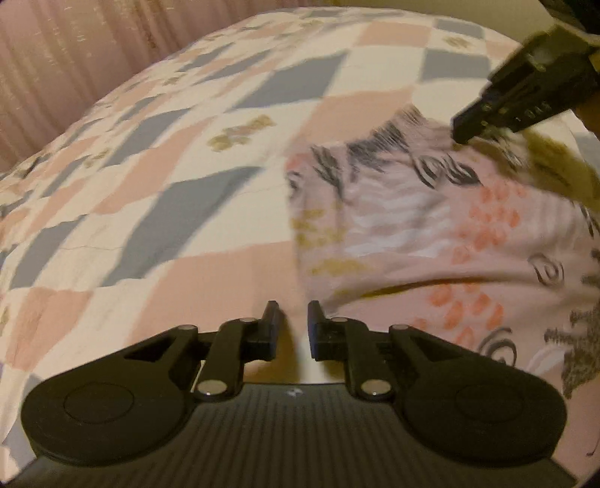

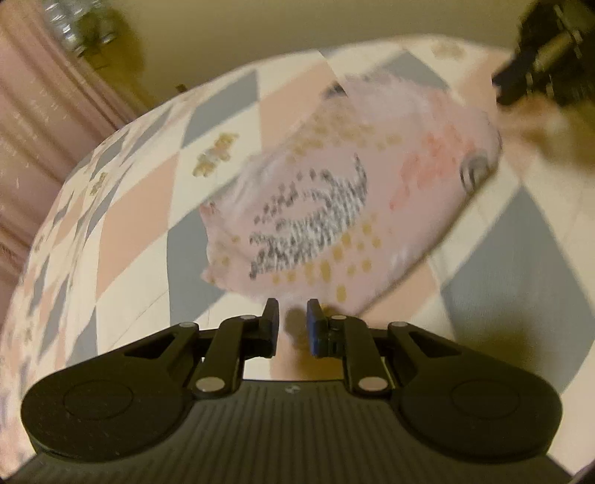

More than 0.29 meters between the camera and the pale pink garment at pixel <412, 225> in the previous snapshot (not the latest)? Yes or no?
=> no
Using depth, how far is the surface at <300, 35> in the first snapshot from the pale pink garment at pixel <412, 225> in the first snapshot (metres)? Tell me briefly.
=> 0.682 meters or so.
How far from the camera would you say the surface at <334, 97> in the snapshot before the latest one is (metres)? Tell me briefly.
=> The surface at <334, 97> in the snapshot before the latest one sits about 0.330 meters away.
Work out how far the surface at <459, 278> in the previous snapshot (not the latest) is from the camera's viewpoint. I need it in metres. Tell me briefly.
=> 0.137 meters or so.
